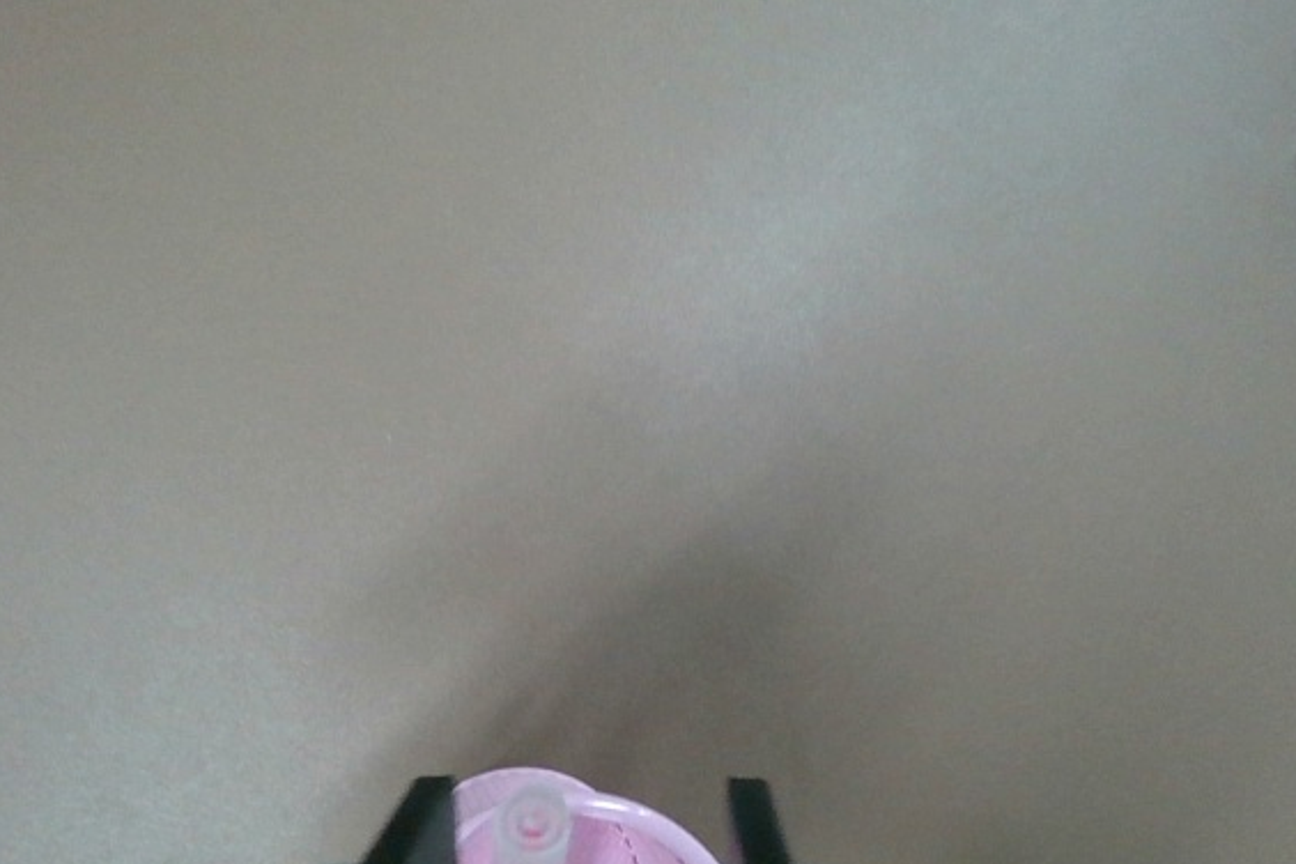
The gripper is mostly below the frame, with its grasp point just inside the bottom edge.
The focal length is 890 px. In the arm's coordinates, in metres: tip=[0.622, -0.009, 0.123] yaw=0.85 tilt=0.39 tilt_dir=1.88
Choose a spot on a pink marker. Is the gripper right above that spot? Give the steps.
Pink marker: at (534, 823)
Where the gripper would land: (579, 849)
Error right in the image ≈ -0.009 m
Error up in the image ≈ 0.006 m
Image right, in the arm's axes = (cos(yaw), sin(yaw)) = (cos(0.85), sin(0.85)) = (0.660, 0.751)
Image up, in the arm's axes = (-sin(yaw), cos(yaw)) = (-0.751, 0.660)
Move = error right × image right + error up × image up = -0.009 × (0.660, 0.751) + 0.006 × (-0.751, 0.660) = (-0.010, -0.003) m
Goal = tip + move = (0.622, -0.009) + (-0.010, -0.003) = (0.612, -0.012) m
Length of the move = √((-0.010)² + (-0.003)²) = 0.010 m
Lined up (within 0.02 m)? 0.010 < 0.02, so yes
